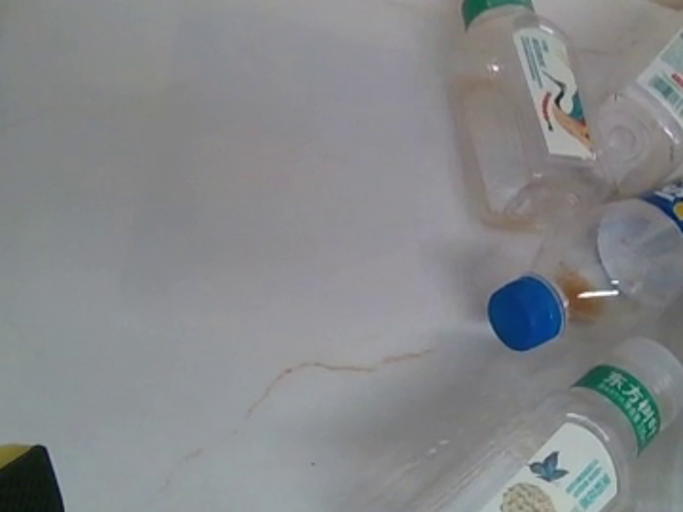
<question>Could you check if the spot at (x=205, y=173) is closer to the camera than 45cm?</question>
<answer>yep</answer>
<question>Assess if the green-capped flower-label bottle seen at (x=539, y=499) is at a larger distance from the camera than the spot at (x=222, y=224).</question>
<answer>nope</answer>
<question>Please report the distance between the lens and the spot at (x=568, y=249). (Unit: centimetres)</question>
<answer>35.4cm</answer>
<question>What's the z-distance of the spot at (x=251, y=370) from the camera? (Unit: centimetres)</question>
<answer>31.1cm</answer>
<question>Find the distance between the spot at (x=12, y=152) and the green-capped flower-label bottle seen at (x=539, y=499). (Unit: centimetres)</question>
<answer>24.7cm</answer>
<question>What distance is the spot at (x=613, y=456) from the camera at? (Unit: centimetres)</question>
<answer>28.0cm</answer>
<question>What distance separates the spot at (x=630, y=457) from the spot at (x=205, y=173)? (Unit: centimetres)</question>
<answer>21.5cm</answer>
